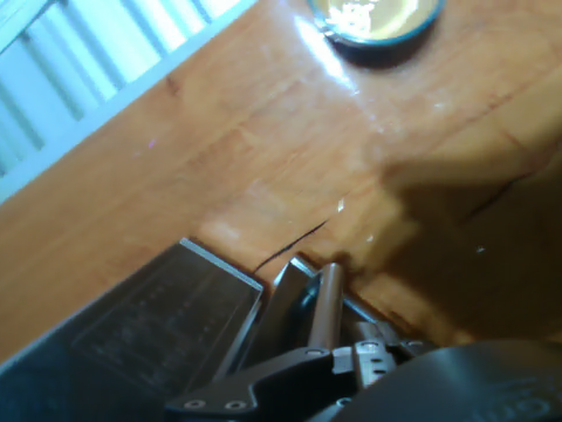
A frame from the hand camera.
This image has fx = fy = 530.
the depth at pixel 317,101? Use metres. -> 0.404
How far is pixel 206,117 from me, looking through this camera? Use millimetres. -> 419
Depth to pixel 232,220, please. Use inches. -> 17.1
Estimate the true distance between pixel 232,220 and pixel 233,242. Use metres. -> 0.018
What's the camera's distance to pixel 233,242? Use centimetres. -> 43.7
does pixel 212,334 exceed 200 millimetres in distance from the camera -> yep
